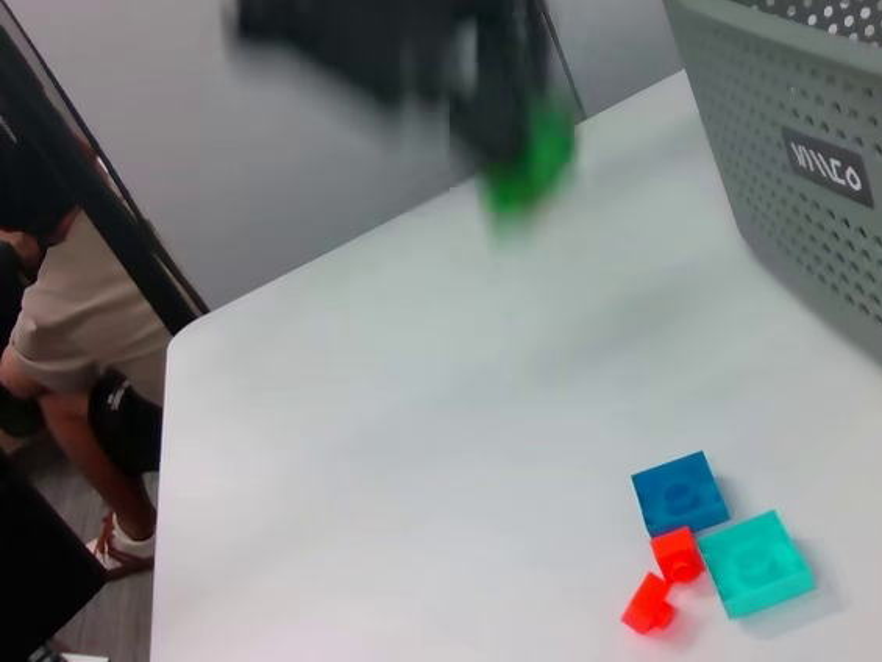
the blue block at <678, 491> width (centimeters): 3.0
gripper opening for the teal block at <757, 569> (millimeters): 31
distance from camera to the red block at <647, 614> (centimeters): 33.8
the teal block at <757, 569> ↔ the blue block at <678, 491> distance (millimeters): 50
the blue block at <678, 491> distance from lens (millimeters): 378
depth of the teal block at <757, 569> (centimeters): 33.6
